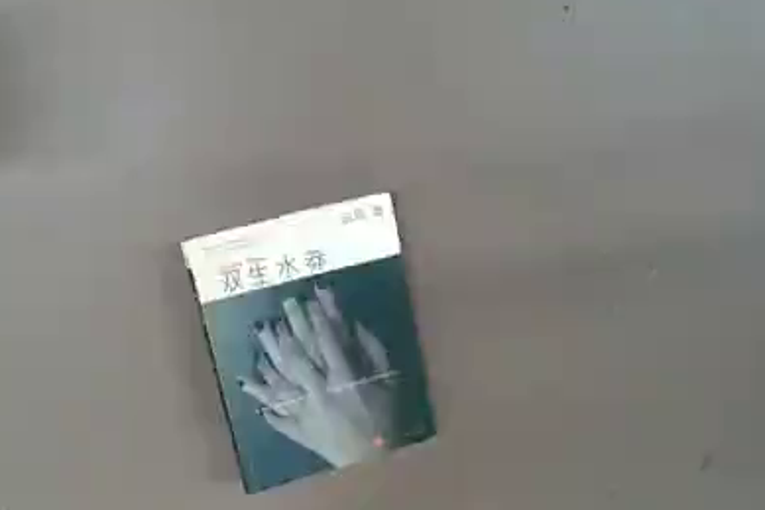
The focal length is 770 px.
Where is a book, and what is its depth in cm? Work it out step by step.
Position in the image: (303, 292)
Edges: (284, 215), (348, 463)
Size in the image = sqrt((348 - 284)^2 + (463 - 215)^2) = 256 px
Actual size: about 20.8 cm
Depth = focal length * actual size / size in the image = 770 * 20.8 / 256 = 62.6 cm
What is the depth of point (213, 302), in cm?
58.5
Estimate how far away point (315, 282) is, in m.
0.598
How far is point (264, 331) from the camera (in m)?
0.597
